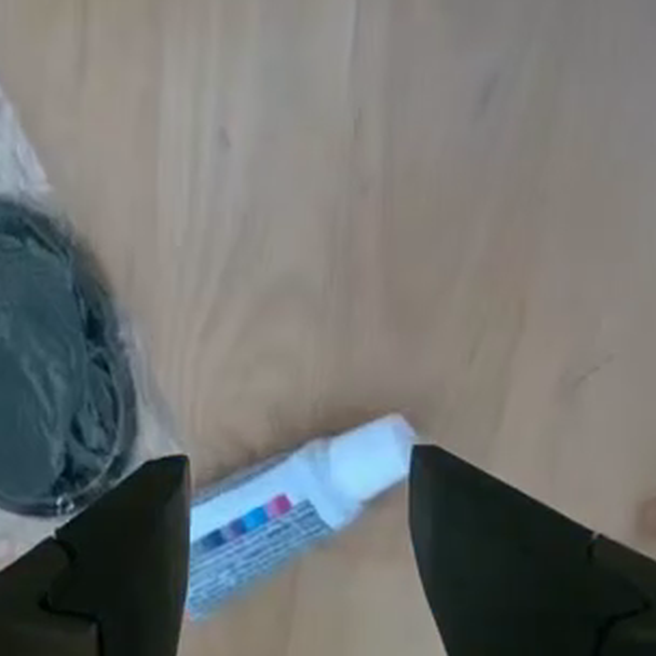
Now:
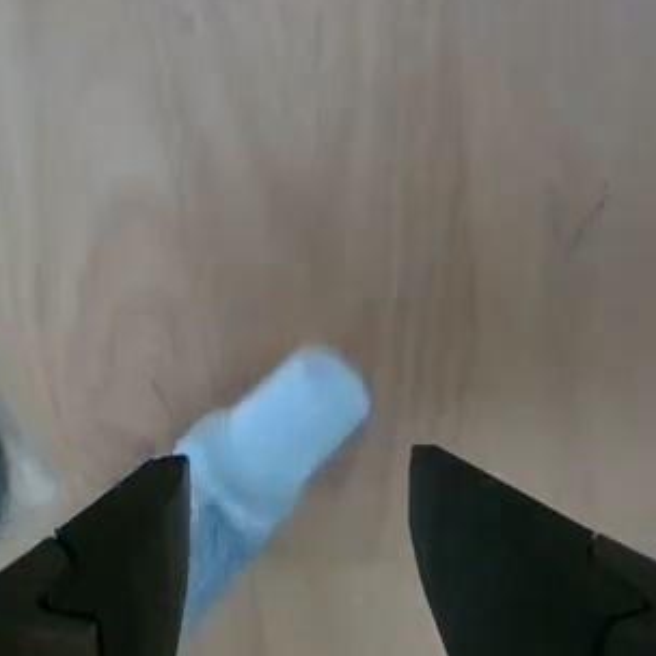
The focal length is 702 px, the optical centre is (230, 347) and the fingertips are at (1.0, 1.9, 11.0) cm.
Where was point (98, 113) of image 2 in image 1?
[288, 223]
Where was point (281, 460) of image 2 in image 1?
[360, 481]
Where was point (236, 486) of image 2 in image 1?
[329, 492]
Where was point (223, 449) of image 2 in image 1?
[321, 463]
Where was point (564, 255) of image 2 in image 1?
[565, 397]
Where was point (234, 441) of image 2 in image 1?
[330, 459]
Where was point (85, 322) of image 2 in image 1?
[234, 352]
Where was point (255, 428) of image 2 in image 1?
[347, 454]
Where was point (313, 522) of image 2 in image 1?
[369, 530]
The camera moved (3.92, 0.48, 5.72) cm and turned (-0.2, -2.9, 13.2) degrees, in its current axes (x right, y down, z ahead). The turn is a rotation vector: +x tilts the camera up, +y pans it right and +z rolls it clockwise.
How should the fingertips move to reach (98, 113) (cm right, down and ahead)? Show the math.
Same point in image 1: (288, 223)
Lens distortion: small
Corrected for the turn = (288, 223) rotated by (0.2, 2.9, -13.2) degrees = (293, 206)
Shift in x = 293 - 98 = 195 px
Pixels from centre = 293 - 230 = 63 px
Depth = (focal length · move right - pixels from centre · move ahead) / shift = (702 · 3.92 - 63 · 5.72) / 195 = (2751.84 - 360.36) / 195 = 2391.48 / 195 = 12.3 cm
Right of the camera = (x - centre x) · depth / focal length = (98 - 230) · 12.3 / 702 = -2.3 cm
Down from the camera = (y - centre y) · depth / focal length = (113 - 347) · 12.3 / 702 = -4.1 cm
Offset = (right, down, depth) - fingertips = (-2.3, -4.1, 12.3) - (1.0, 1.9, 11.0) = (-3.3, -6.0, 1.3) cm
Between the fingers? no
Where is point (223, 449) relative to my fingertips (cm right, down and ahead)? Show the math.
Same point in image 1: (321, 463)
Lens distortion: small
Corrected for the turn = (321, 463) rotated by (0.2, 2.9, -13.2) degrees = (381, 433)
Shift in x = 381 - 223 = 158 px
Pixels from centre = 381 - 230 = 151 px
Depth = (focal length · move right - pixels from centre · move ahead) / shift = (702 · 3.92 - 151 · 5.72) / 158 = (2751.84 - 863.72) / 158 = 1888.12 / 158 = 12.0 cm
Right of the camera = (x - centre x) · depth / focal length = (223 - 230) · 12.0 / 702 = -0.1 cm
Down from the camera = (y - centre y) · depth / focal length = (449 - 347) · 12.0 / 702 = 1.7 cm
Offset = (right, down, depth) - fingertips = (-0.1, 1.7, 12.0) - (1.0, 1.9, 11.0) = (-1.1, -0.2, 1.0) cm
Between the fingers? maybe
